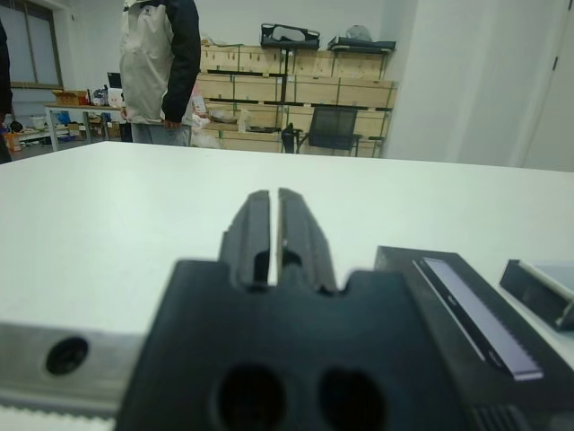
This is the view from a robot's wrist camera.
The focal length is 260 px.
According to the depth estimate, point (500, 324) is 10 centimeters from the camera.
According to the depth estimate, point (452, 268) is 14 centimeters from the camera.
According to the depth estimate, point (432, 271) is 13 centimeters from the camera.
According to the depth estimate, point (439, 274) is 13 centimeters from the camera.
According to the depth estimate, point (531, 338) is 10 centimeters from the camera.
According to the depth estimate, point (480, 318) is 11 centimeters from the camera.
